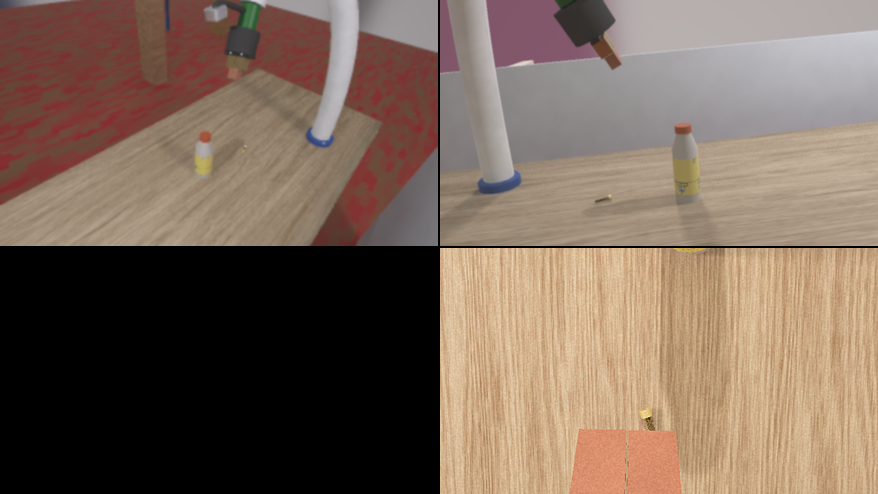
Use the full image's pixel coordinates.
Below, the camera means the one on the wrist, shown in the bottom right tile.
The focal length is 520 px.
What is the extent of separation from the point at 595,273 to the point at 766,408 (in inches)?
6.62

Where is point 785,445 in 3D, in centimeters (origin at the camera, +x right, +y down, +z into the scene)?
(9.6, 5.7, 39.8)

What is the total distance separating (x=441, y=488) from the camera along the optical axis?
45.2 cm

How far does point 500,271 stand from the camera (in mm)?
417

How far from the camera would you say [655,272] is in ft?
1.304

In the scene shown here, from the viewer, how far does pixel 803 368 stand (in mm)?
389

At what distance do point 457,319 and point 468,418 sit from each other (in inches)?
3.33

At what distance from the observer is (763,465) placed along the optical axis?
40.3cm

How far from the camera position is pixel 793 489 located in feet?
1.319

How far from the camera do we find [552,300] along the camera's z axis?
0.413m

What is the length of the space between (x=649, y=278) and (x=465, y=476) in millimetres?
234

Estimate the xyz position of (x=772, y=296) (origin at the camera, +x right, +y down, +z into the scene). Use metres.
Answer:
(0.083, -0.055, 0.386)

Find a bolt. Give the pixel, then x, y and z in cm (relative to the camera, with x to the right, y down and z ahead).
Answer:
[647,418], at (-0.9, 3.7, 40.7)

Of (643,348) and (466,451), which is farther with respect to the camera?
(466,451)

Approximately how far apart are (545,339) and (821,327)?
0.215 meters

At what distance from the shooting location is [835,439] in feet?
1.286
